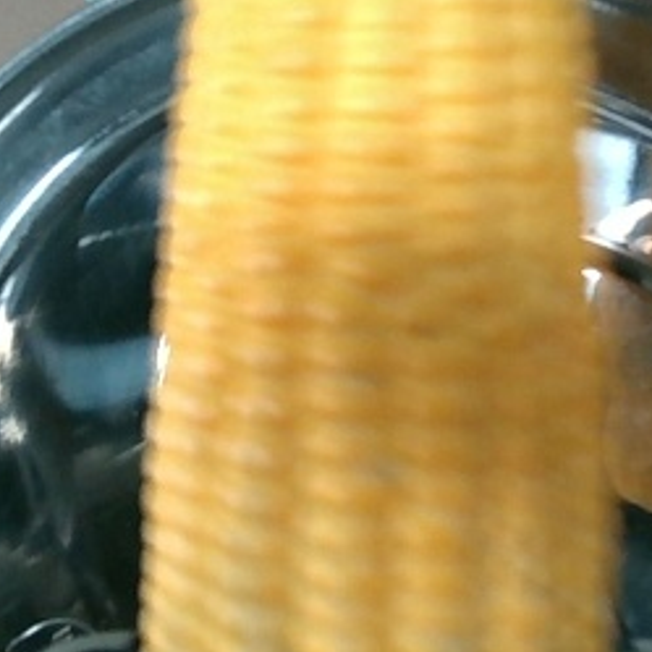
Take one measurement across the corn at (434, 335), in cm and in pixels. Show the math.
Actual span ~ 4.5 cm
Edges: (161, 335), (593, 335)
Span in pixels = 593 - 161 = 432 px
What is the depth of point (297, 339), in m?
0.099
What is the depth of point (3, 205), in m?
0.166
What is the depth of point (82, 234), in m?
0.173
